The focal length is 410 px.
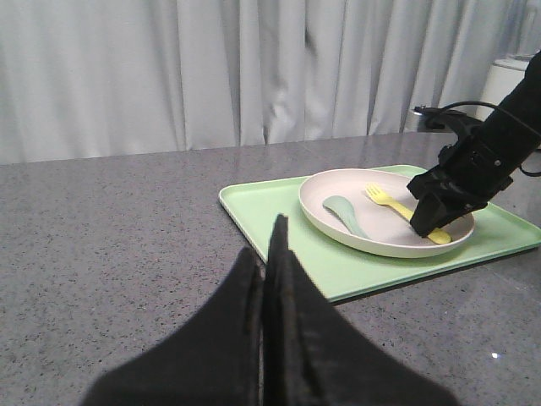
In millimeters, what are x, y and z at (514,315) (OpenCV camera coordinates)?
(237, 128, 408)

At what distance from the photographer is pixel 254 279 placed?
0.350 ft

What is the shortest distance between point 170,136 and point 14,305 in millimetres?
433

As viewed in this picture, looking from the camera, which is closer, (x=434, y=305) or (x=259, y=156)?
(x=434, y=305)

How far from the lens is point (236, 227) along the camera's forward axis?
1.733ft

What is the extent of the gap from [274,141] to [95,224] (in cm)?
43.3

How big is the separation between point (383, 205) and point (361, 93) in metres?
0.382

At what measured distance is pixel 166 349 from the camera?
0.219 ft

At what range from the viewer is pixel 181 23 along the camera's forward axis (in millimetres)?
678

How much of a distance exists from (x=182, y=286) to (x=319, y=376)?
37.3 centimetres

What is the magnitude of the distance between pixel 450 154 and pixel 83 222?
443 millimetres

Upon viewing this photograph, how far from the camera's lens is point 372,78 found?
91.1 centimetres

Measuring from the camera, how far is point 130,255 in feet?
1.504

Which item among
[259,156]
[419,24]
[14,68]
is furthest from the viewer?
[419,24]

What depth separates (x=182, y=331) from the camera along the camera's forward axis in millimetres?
74

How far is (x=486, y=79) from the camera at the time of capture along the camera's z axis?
3.223 feet

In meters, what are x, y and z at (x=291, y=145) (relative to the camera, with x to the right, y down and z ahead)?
(0.041, -0.080, 0.846)

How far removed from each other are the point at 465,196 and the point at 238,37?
0.481 metres

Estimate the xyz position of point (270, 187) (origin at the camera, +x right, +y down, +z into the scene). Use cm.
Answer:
(-0.2, 0.5, 63.3)

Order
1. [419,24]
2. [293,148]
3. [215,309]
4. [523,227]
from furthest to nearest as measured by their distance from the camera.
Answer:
1. [419,24]
2. [293,148]
3. [523,227]
4. [215,309]

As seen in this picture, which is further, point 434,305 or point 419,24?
point 419,24

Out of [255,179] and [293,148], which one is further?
[293,148]

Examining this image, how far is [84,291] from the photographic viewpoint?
0.400 metres
